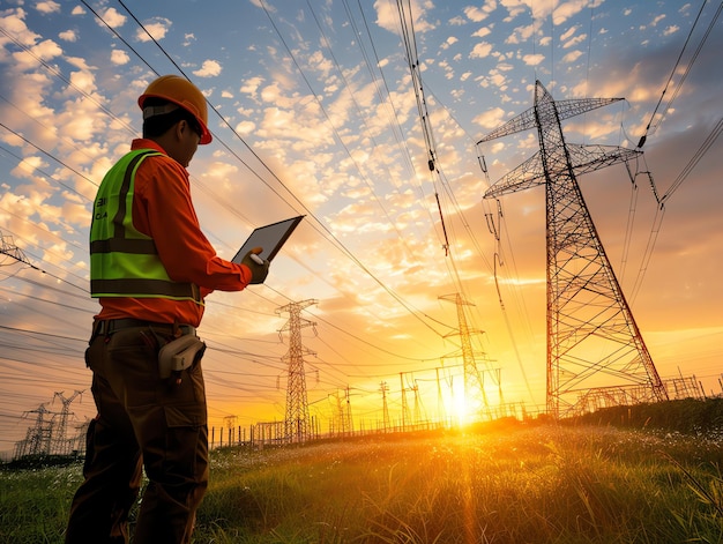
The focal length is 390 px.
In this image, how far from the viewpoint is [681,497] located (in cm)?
274

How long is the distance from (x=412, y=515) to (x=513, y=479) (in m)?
1.26

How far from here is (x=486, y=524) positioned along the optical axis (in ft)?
7.91

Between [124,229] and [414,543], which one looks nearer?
[124,229]

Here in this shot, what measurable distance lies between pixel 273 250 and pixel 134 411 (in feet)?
3.22

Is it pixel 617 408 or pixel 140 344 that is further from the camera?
pixel 617 408

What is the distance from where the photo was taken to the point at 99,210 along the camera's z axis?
1.85 meters

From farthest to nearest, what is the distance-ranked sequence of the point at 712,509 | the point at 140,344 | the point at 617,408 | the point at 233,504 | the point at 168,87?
the point at 617,408 > the point at 233,504 > the point at 712,509 > the point at 168,87 > the point at 140,344

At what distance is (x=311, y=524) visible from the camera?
124 inches

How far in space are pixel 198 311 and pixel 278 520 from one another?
3059 millimetres

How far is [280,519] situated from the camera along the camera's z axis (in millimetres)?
3934

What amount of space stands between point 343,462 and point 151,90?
8.64 m

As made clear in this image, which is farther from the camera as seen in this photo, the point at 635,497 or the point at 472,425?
the point at 472,425

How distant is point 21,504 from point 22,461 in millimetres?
33221

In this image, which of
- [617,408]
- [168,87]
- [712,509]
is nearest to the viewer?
[168,87]

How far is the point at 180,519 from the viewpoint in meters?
1.47

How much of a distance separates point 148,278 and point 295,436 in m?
41.5

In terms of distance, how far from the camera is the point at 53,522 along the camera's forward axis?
4117mm

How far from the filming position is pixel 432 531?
8.73 ft

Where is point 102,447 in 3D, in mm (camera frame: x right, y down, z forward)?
(-1146, 776, 1726)

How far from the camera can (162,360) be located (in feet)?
4.96

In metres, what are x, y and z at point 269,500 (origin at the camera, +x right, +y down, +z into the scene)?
(-1.03, 2.57, 4.39)

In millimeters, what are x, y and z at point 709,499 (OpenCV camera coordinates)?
(1622, 1060, 1818)
